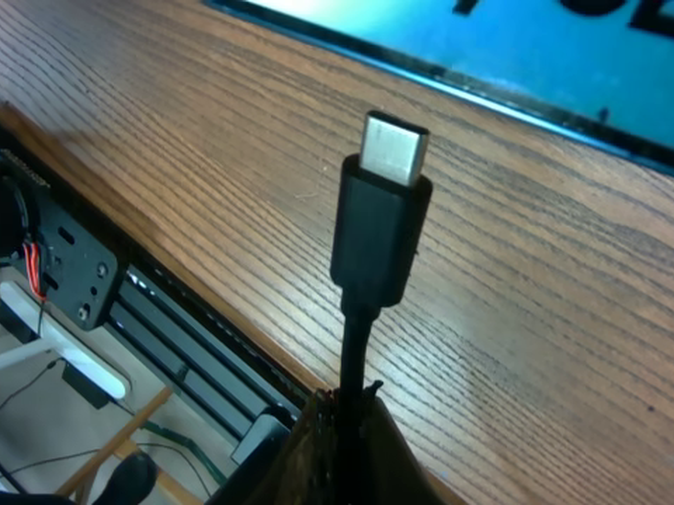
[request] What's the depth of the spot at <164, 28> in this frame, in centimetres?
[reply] Roughly 27.4 cm from the viewpoint.
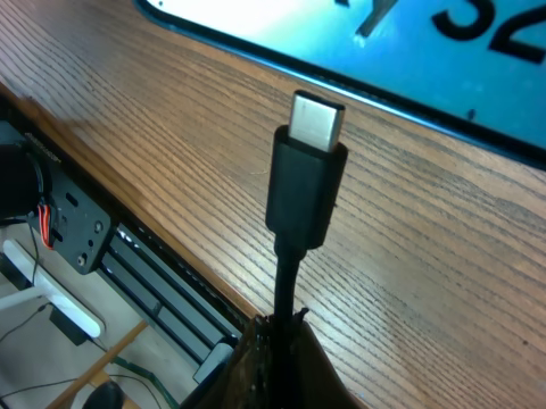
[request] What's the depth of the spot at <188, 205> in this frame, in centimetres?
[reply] Roughly 30.6 cm from the viewpoint.
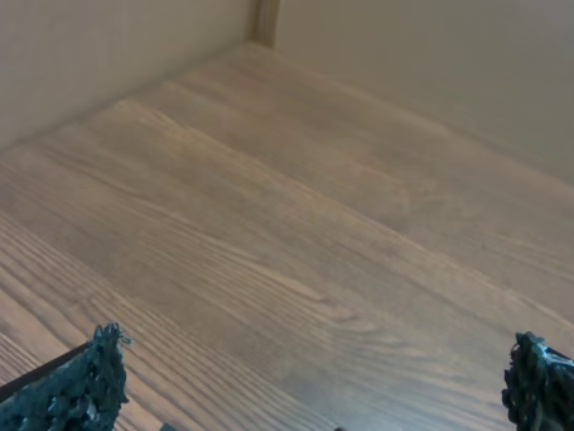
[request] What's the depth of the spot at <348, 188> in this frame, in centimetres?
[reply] Roughly 62.7 cm from the viewpoint.
